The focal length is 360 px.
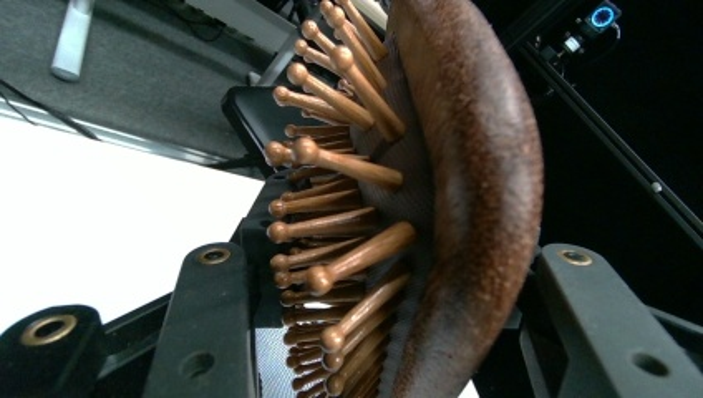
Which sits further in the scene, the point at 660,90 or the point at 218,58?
the point at 218,58

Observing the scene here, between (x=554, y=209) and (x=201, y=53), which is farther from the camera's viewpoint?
(x=201, y=53)

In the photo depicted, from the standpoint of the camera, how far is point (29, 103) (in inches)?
39.15

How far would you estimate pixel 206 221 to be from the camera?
389 millimetres

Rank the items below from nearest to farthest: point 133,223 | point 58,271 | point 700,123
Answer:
point 58,271, point 133,223, point 700,123

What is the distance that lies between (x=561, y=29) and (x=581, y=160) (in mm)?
442

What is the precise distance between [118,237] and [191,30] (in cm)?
171.8

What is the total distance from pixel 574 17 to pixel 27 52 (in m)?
1.699

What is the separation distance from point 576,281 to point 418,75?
4.9 centimetres

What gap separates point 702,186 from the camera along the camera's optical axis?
947 millimetres

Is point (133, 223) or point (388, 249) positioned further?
point (133, 223)

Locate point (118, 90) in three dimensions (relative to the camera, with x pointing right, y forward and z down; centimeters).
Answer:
(-79.4, 121.8, -37.1)

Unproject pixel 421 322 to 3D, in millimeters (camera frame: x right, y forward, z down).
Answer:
(13, 64, 22)

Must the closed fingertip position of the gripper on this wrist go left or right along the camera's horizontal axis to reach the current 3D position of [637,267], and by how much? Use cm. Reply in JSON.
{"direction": "right", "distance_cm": 80.0}

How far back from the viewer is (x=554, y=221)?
1160 mm

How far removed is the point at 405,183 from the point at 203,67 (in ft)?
5.826

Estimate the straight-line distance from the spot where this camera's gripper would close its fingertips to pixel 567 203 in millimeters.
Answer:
1232

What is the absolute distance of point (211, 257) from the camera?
0.257ft

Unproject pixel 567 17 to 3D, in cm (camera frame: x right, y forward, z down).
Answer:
(70.0, 115.4, -58.7)

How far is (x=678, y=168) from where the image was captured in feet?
3.209

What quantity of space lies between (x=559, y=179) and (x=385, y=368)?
1.271 metres

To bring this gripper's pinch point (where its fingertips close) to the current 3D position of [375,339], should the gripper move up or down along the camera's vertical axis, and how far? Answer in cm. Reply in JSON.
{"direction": "down", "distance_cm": 2.8}

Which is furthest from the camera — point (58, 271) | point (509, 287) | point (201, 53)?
point (201, 53)

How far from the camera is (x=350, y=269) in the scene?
67 mm

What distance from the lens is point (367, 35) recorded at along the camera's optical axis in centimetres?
8.4

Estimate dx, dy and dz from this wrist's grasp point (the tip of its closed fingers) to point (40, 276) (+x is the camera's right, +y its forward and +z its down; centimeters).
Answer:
(-23.7, 14.9, 5.4)

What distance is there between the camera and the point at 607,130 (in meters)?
1.070
